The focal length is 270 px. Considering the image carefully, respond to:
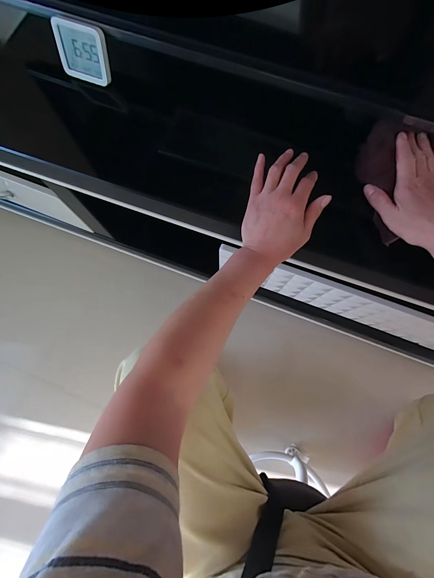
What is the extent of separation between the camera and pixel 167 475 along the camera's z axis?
19.9cm

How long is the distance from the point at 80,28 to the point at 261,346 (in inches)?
32.40

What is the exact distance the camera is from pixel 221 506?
349 millimetres

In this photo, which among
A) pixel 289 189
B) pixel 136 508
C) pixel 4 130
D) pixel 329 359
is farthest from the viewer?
pixel 4 130

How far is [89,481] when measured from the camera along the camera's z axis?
7.02 inches

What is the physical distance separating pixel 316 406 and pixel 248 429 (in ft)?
0.72

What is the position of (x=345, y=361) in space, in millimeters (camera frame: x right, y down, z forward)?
(377, 212, 796)

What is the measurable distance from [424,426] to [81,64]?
31.08 inches

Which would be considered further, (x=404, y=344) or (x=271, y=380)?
(x=271, y=380)

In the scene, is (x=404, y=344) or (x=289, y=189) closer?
(x=289, y=189)

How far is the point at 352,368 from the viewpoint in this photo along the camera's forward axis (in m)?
0.78

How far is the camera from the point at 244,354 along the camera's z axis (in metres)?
0.88

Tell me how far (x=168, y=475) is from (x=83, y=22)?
580 millimetres

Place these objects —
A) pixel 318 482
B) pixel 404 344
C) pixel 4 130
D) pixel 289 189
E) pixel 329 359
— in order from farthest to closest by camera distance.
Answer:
pixel 4 130, pixel 329 359, pixel 404 344, pixel 318 482, pixel 289 189

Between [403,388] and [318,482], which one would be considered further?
[403,388]

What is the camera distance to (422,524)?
14.12 inches

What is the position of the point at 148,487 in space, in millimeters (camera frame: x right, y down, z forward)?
(-46, 133, 181)

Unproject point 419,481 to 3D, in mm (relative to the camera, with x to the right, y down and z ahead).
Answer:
(283, 268, 377)

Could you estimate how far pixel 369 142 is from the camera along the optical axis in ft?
1.20

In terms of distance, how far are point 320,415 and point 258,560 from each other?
54.7cm

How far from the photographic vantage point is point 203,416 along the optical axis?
326 millimetres

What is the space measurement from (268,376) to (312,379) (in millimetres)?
132

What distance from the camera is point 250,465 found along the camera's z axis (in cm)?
40.0
